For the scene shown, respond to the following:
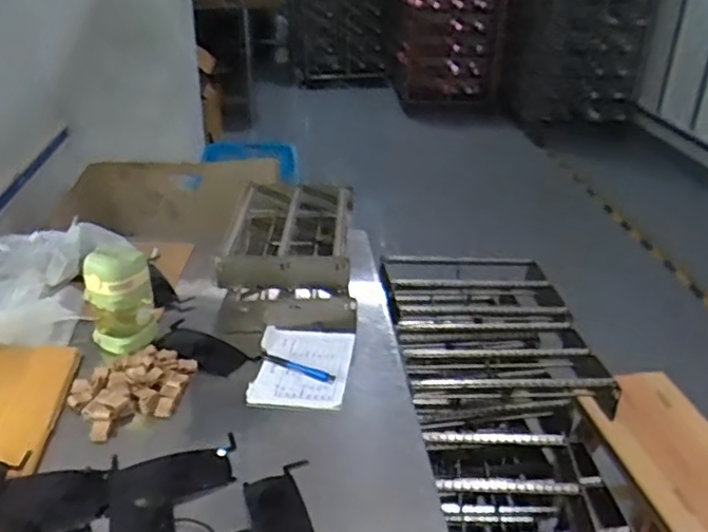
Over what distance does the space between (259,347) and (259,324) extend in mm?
55

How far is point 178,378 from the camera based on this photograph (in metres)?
0.933

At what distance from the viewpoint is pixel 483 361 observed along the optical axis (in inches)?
43.23

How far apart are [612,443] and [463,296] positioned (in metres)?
0.378

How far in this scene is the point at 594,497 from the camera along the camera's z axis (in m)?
0.917

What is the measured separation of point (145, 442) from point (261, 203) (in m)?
0.577

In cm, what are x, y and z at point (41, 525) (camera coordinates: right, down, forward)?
(-34.7, 28.8, 74.1)

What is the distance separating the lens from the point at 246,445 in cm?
82.6

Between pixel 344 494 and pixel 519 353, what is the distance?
0.442 meters

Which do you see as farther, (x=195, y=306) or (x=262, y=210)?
(x=262, y=210)

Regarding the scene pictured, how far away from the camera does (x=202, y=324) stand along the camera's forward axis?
1077 mm

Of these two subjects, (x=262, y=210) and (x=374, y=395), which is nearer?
(x=374, y=395)

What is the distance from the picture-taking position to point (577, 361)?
1079mm

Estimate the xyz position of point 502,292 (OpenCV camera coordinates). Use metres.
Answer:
(0.282, 0.051, 1.266)

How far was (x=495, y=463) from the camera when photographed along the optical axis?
110.5 cm

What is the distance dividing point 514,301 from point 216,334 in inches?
22.49

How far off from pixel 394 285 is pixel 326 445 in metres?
0.457

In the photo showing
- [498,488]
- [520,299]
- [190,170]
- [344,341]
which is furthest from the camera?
[190,170]

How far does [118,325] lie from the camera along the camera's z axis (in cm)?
101.0

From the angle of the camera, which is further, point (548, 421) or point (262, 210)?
point (262, 210)

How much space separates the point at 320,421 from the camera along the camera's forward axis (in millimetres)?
873

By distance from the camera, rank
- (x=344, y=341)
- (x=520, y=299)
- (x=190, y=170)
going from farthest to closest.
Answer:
1. (x=190, y=170)
2. (x=520, y=299)
3. (x=344, y=341)

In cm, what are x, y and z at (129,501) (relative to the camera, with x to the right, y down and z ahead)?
(-26.8, 28.2, 79.7)
